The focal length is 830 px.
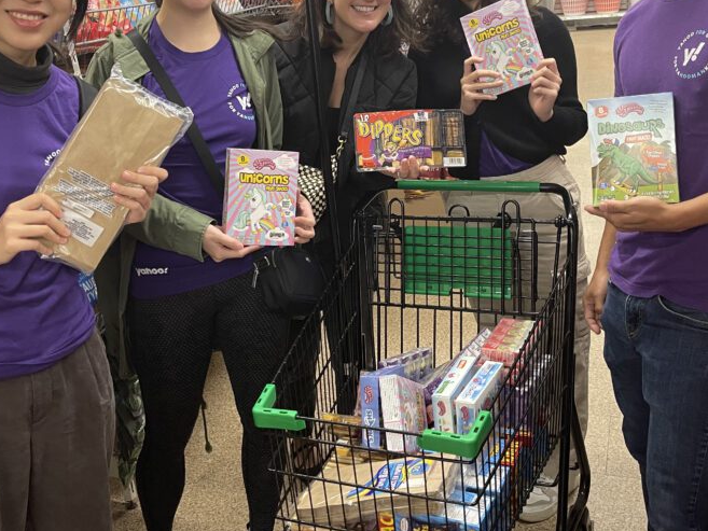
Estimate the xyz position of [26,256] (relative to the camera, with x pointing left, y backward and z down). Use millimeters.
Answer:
(614, -1537, -16)

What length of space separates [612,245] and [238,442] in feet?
5.78

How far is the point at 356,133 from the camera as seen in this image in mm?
2036

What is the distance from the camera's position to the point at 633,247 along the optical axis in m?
1.68

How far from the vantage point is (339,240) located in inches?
84.5

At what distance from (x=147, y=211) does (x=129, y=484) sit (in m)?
1.44

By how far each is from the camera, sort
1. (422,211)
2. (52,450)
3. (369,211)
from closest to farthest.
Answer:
(52,450) → (369,211) → (422,211)

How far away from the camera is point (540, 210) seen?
90.6 inches

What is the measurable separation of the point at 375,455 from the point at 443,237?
557mm

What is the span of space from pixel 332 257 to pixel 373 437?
68 centimetres

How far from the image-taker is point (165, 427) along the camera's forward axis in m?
2.20

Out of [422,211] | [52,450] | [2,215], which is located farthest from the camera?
[422,211]

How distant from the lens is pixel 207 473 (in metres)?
3.02

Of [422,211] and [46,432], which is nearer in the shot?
[46,432]

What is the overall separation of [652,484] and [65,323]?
3.98ft

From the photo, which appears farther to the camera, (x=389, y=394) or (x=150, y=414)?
(x=150, y=414)

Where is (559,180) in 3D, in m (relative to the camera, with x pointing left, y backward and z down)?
(-0.56, -2.26, -0.23)

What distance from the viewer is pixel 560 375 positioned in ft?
6.51

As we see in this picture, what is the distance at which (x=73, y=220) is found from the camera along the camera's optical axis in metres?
1.50

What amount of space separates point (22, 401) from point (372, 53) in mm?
1217

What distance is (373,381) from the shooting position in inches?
65.8

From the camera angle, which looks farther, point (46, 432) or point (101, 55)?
point (101, 55)

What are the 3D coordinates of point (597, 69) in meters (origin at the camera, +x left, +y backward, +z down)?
(-2.81, -9.50, -2.27)
